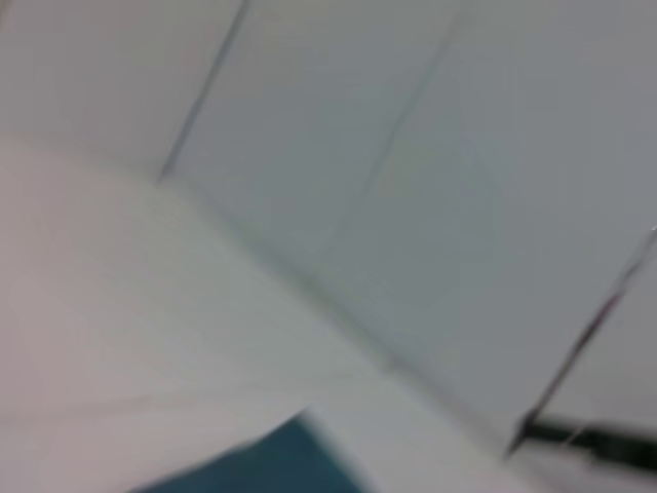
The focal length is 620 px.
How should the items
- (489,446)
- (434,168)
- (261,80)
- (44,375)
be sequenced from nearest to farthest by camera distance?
(44,375)
(489,446)
(434,168)
(261,80)

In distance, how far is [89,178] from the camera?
0.85 metres

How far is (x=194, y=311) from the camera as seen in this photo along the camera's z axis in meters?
0.65

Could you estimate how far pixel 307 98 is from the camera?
102.2 centimetres

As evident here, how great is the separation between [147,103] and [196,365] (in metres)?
0.64

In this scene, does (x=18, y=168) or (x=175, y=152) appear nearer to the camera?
(x=18, y=168)

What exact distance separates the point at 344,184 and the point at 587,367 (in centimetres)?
43.1

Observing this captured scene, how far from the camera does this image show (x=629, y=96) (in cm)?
75.3

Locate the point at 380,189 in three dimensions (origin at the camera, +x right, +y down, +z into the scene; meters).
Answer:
(0.088, -0.092, 0.938)

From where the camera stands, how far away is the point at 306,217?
3.326 feet

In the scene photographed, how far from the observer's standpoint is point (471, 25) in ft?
2.85

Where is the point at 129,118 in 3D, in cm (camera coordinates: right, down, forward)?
(-31.9, -22.0, 104.7)

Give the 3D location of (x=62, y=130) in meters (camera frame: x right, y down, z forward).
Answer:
(-0.397, -0.183, 0.966)

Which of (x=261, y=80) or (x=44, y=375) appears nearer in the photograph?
(x=44, y=375)

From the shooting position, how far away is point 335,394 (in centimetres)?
64.4

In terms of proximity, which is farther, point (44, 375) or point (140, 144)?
point (140, 144)

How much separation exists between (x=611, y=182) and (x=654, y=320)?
17.0 cm

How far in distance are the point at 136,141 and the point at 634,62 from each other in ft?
2.51

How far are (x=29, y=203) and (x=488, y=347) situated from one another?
23.13 inches

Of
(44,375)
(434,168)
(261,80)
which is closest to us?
(44,375)

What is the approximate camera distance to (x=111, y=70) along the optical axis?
97.8 cm

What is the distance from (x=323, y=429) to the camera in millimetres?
569

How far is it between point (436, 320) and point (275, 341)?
286 millimetres
